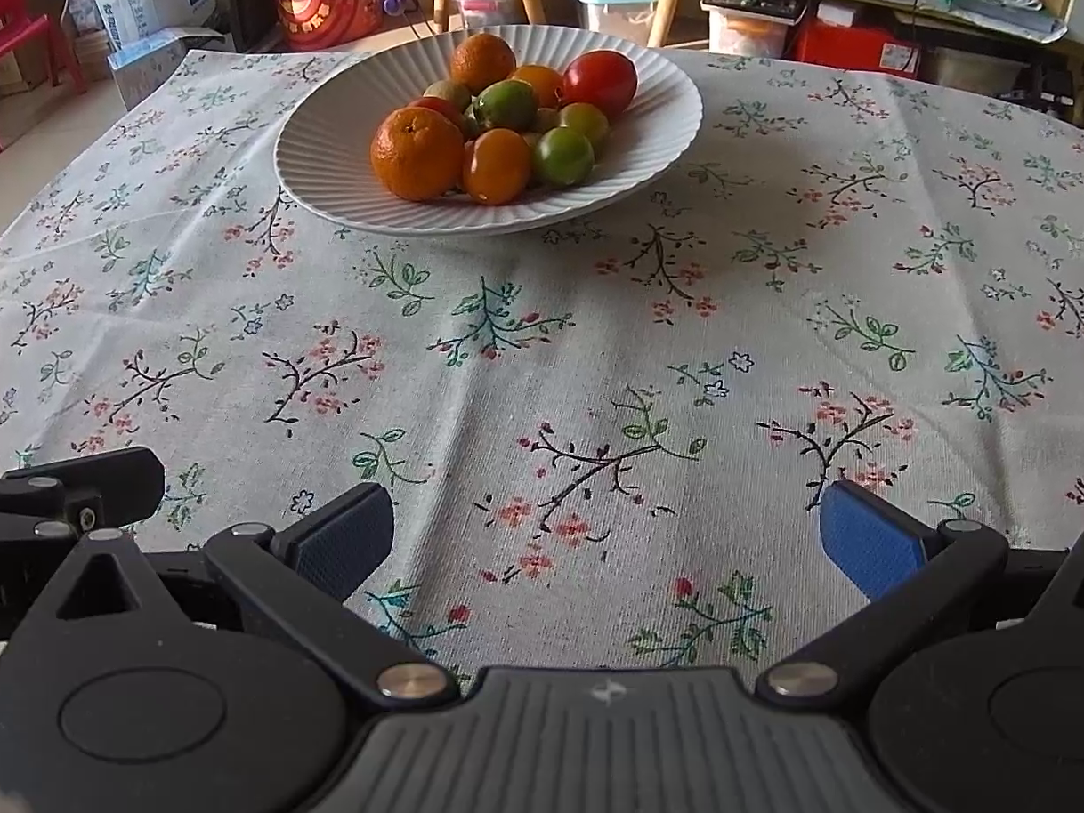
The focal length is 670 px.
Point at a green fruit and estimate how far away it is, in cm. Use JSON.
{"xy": [564, 156], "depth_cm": 27.1}
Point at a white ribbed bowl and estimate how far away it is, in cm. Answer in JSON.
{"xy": [322, 148], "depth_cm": 29.4}
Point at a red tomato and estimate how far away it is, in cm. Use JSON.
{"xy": [603, 76], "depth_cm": 29.9}
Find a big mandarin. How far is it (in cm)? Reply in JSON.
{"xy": [416, 152], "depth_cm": 25.8}
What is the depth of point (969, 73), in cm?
104.3
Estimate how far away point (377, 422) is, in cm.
22.3
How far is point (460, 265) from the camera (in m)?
0.273
